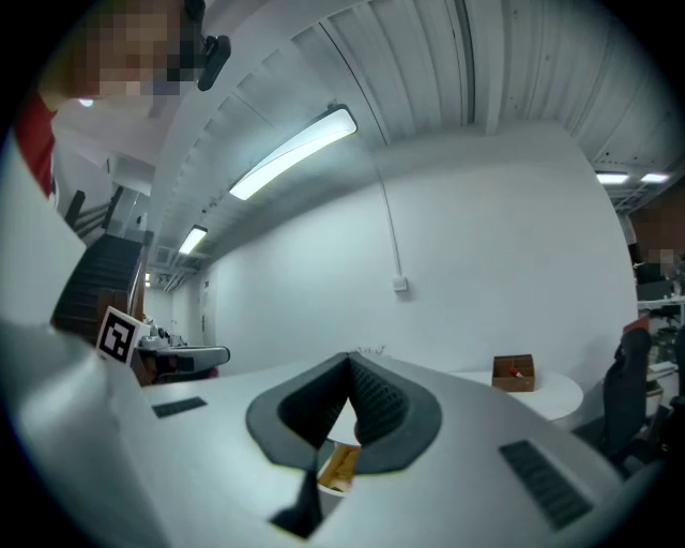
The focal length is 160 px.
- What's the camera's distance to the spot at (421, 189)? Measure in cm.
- The camera is 105.4 cm from the spot at (421, 189).
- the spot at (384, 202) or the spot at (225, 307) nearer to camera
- The spot at (384, 202) is the nearer one.
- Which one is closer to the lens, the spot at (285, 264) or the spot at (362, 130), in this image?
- Going with the spot at (362, 130).
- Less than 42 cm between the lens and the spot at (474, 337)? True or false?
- false
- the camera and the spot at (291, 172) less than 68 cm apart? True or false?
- false
